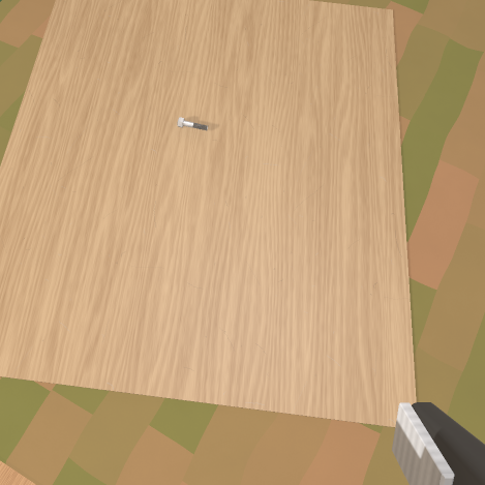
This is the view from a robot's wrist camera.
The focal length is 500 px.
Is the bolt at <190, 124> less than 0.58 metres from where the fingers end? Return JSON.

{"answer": true}

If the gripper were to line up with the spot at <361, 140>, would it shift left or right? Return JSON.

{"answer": "right"}

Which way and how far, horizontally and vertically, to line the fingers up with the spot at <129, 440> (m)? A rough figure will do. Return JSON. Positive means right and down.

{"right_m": -0.02, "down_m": 0.12}

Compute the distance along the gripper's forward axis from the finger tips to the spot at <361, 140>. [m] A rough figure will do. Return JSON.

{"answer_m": 0.27}

